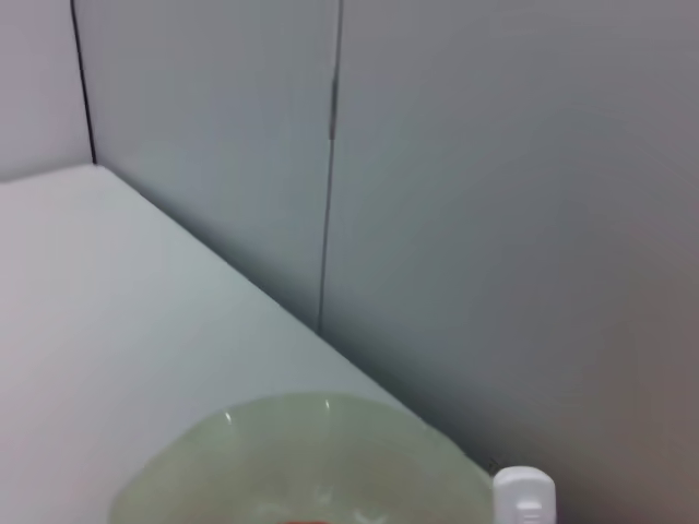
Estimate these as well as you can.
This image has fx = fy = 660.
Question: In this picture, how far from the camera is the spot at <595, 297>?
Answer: Roughly 0.395 metres

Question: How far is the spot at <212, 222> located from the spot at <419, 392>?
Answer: Roughly 0.289 metres

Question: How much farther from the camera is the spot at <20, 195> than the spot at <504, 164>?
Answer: Roughly 0.312 metres

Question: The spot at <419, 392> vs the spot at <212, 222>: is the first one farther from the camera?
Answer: No

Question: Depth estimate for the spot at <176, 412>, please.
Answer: Roughly 0.479 metres

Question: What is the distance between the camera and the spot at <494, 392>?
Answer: Roughly 0.478 metres

